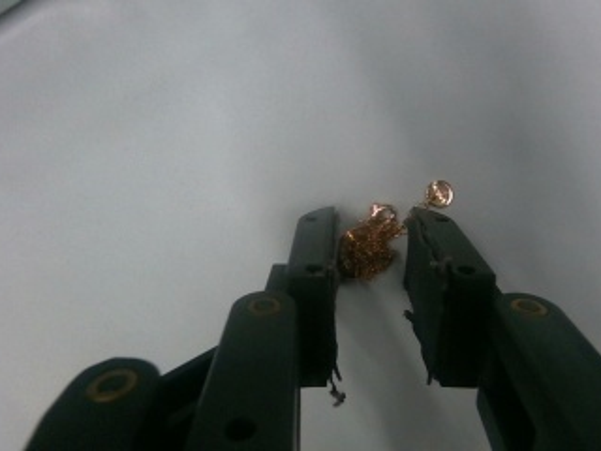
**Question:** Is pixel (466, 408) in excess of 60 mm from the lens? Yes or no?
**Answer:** yes

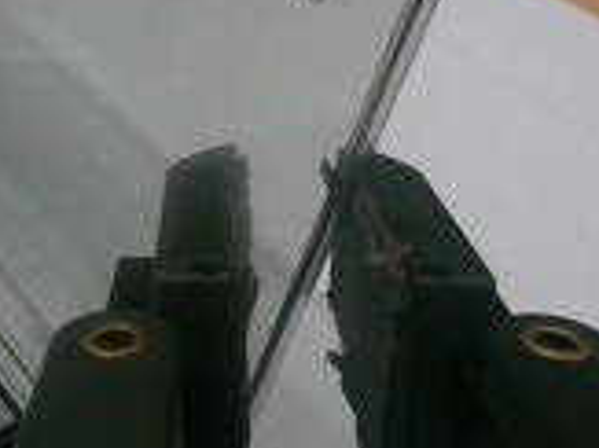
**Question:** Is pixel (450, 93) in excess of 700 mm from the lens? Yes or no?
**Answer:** no

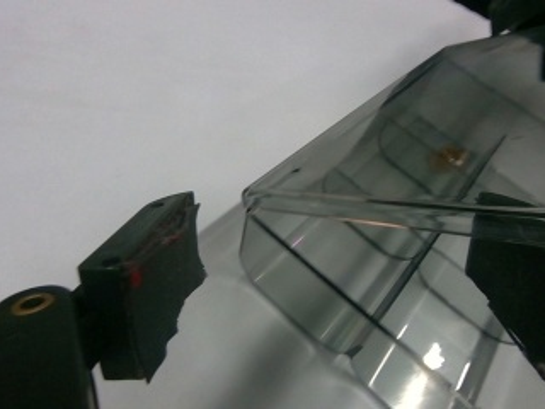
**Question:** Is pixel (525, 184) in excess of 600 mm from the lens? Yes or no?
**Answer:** no

